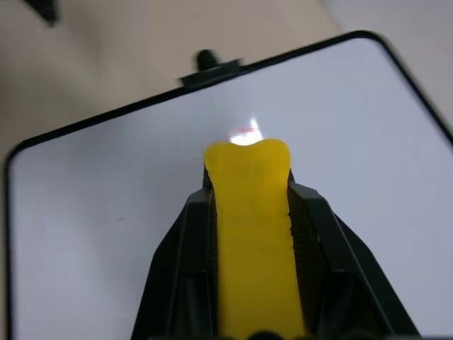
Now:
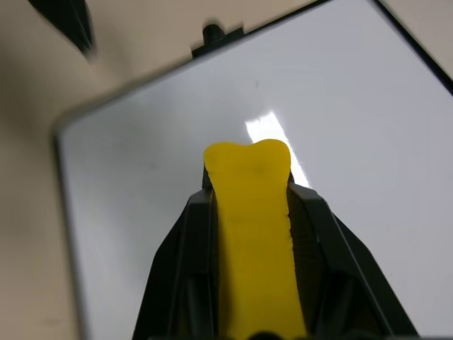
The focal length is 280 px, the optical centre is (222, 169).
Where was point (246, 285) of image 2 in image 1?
moved
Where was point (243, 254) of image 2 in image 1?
moved
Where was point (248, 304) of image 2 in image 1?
moved
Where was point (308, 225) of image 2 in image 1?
on the gripper
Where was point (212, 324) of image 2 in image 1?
on the gripper
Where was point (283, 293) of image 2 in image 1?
moved
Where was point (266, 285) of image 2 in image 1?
moved
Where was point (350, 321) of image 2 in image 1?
on the gripper
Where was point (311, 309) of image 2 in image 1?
on the gripper
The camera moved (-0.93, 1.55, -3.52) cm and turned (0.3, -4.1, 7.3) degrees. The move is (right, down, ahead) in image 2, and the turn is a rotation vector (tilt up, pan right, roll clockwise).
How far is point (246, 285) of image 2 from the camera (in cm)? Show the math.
In image 1: it moved, so can't triangulate
Depth by eye ≈ 8.1 cm
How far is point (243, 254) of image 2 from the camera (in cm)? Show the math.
In image 1: it moved, so can't triangulate
Depth by eye ≈ 8.5 cm
